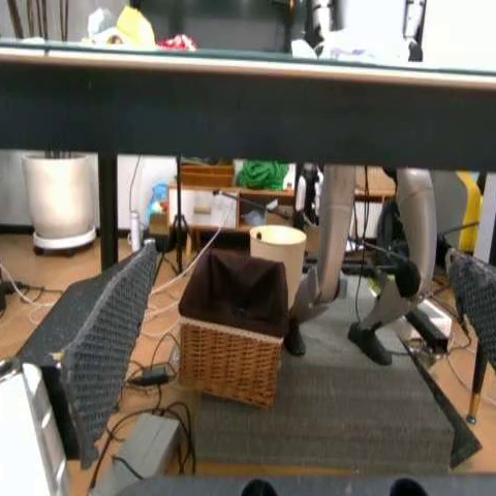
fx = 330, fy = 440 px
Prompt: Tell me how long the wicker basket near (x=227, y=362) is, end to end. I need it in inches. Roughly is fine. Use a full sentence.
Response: The estimate for the length of the wicker basket near (x=227, y=362) is 11 in.

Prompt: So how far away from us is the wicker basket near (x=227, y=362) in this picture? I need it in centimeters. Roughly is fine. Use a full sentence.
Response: From the viewpoint of this photo, the wicker basket near (x=227, y=362) is 98 cm away.

